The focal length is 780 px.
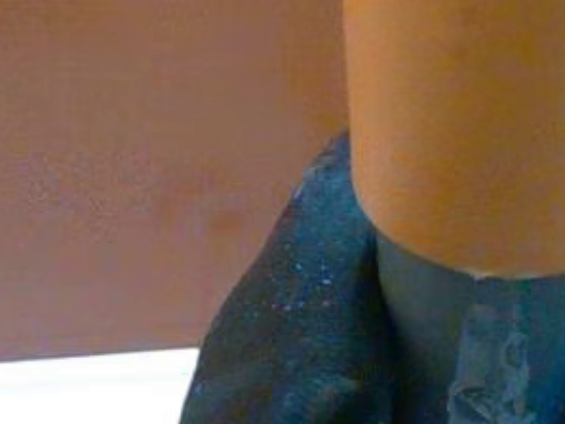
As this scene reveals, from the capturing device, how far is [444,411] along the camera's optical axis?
2.81 inches

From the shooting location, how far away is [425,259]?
2.39 inches

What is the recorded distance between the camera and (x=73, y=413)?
39.10 inches

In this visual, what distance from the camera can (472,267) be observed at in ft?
0.193

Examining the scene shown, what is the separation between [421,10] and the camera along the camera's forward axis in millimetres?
57

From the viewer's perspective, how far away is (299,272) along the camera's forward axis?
2.68 inches

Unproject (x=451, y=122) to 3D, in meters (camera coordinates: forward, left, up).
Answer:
(0.056, -0.013, 0.007)

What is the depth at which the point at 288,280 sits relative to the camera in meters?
0.068

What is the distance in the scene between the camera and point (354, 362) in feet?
0.205

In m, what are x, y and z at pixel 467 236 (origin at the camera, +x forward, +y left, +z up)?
(0.057, -0.014, -0.002)

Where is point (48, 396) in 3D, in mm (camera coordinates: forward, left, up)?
(1013, 275, -217)

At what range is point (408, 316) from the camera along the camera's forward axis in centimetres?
6.6
